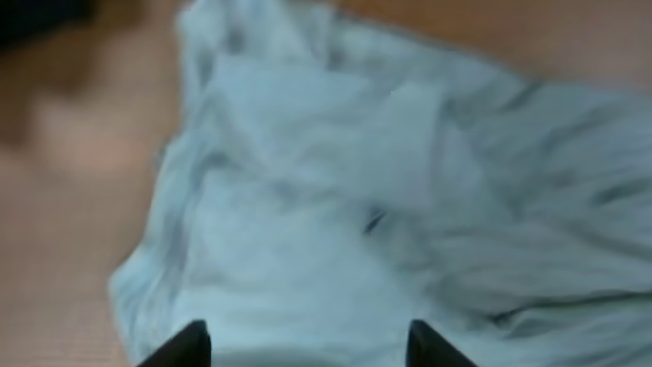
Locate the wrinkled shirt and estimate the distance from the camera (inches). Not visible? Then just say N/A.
(410,184), 10.3 inches
